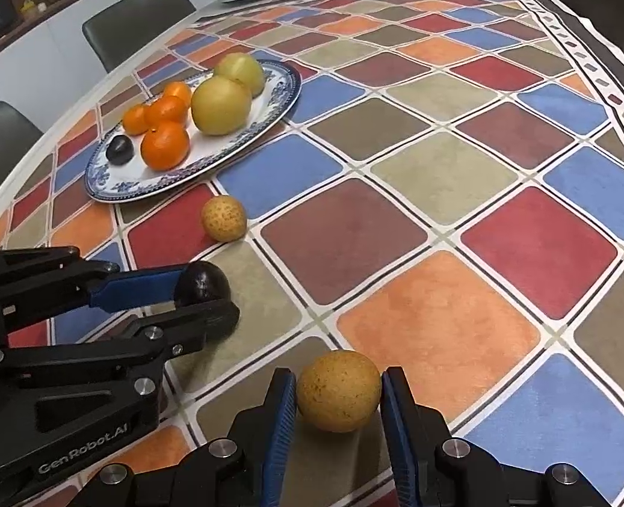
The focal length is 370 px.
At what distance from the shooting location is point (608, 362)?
0.119m

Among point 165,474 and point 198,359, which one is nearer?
point 165,474

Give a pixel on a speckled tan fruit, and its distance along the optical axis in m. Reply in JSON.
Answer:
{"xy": [339, 391], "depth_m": 0.100}

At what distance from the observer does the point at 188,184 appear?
0.849 feet

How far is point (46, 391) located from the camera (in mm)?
83

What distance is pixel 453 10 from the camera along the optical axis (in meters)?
0.425

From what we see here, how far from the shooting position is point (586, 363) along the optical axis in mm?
122

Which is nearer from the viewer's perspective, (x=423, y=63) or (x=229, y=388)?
(x=229, y=388)

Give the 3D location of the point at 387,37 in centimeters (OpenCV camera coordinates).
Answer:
(8.2, -25.1, 37.1)

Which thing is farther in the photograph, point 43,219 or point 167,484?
point 43,219

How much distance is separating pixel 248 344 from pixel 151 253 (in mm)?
102

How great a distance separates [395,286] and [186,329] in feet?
0.309

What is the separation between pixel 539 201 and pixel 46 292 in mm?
252

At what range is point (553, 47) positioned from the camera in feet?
1.030

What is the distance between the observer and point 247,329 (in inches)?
6.75

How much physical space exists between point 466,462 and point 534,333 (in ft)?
0.317

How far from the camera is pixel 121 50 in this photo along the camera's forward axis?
31.24 inches

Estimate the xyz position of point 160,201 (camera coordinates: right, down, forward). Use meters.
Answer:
(-0.112, -0.039, 0.256)
